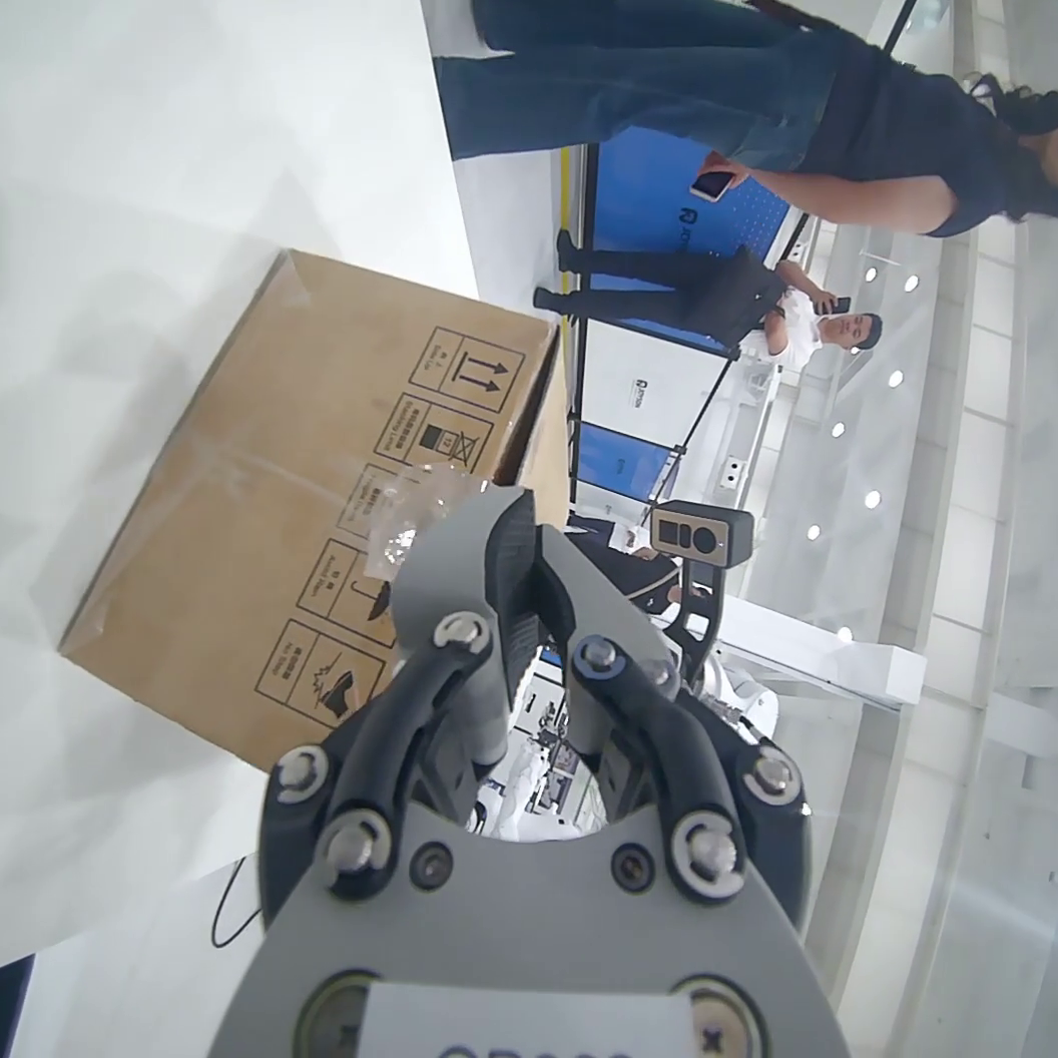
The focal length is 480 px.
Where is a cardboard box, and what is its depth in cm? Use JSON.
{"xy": [233, 611], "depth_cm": 20.7}
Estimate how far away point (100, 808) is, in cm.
26.4
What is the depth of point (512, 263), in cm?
208.2
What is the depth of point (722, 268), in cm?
225.7
